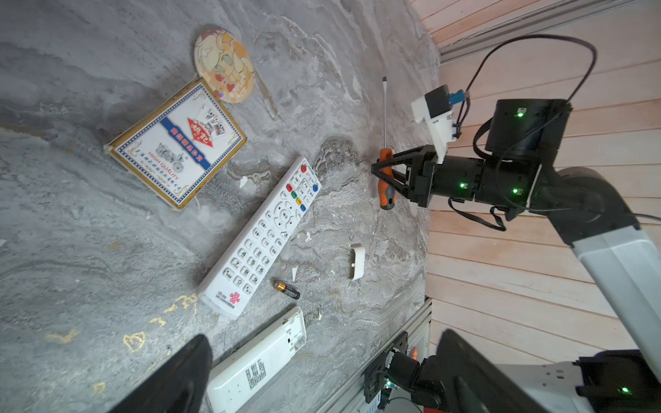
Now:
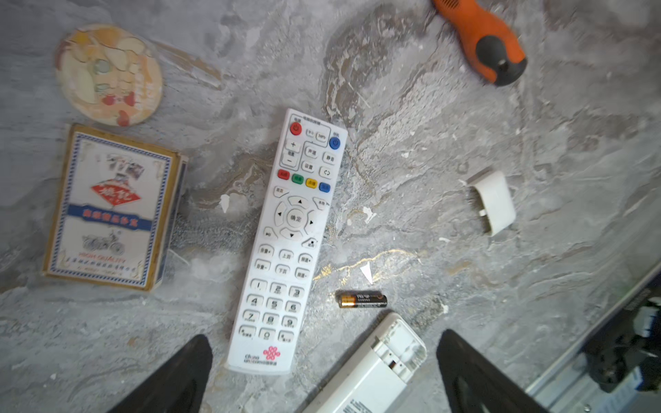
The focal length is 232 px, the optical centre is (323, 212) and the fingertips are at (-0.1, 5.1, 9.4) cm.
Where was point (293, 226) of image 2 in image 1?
[281, 219]
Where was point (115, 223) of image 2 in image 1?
[187, 150]
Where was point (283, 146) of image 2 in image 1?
[294, 173]
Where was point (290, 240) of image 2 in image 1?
[277, 227]
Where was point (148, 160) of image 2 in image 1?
[230, 130]
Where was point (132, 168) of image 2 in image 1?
[218, 126]
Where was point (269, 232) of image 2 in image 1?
[270, 215]
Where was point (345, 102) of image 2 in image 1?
[321, 171]
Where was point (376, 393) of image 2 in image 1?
[273, 359]
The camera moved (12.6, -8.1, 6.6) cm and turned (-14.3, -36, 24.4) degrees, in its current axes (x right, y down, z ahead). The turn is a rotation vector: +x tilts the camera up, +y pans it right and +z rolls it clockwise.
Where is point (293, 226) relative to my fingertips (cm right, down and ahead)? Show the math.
Same point in image 1: (281, 219)
Lens distortion: small
With the camera's turn undone = (281, 219) rotated by (14.3, 36, -24.4) degrees = (425, 143)
Disparity in x = 425 - 293 = 132 px
Pixels from centre = 425 - 323 = 102 px
Depth = (focal length * move right - pixels from centre * move ahead) / disparity = (232 * 12.6 - 102 * 6.6) / 132 = (2923.2 - 673.2) / 132 = 2250 / 132 = 17.0 cm
Right of the camera = (x - centre x) * depth / focal length = (293 - 323) * 17.0 / 232 = -2.2 cm
Down from the camera = (y - centre y) * depth / focal length = (226 - 212) * 17.0 / 232 = 1.0 cm
Offset = (right, down, depth) - fingertips = (-2.2, 1.0, 17.0) - (-0.1, 5.1, 9.4) = (-2.1, -4.1, 7.6) cm
Between the fingers? no
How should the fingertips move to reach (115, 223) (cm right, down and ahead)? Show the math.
Same point in image 1: (187, 150)
Lens distortion: small
With the camera's turn undone = (187, 150) rotated by (14.3, 36, -24.4) degrees = (316, 128)
Disparity in x = 316 - 115 = 201 px
Pixels from centre = 316 - 323 = -7 px
Depth = (focal length * move right - pixels from centre * move ahead) / disparity = (232 * 12.6 - (-7) * 6.6) / 201 = (2923.2 - (-46.2)) / 201 = 2969.4 / 201 = 14.8 cm
Right of the camera = (x - centre x) * depth / focal length = (115 - 323) * 14.8 / 232 = -13.3 cm
Down from the camera = (y - centre y) * depth / focal length = (223 - 212) * 14.8 / 232 = 0.7 cm
Offset = (right, down, depth) - fingertips = (-13.3, 0.7, 14.8) - (-0.1, 5.1, 9.4) = (-13.2, -4.4, 5.4) cm
Between the fingers? no
